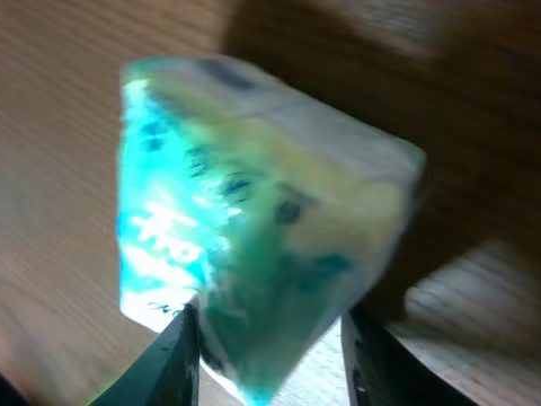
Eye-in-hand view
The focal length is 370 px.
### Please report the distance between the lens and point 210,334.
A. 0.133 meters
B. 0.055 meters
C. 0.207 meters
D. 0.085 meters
D

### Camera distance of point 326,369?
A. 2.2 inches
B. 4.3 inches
B

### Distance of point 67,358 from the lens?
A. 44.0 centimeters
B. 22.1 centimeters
B

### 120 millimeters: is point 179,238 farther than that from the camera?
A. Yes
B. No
B

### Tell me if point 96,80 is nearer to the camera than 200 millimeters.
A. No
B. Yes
B

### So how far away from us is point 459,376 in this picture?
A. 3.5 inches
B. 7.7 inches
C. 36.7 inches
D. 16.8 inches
A

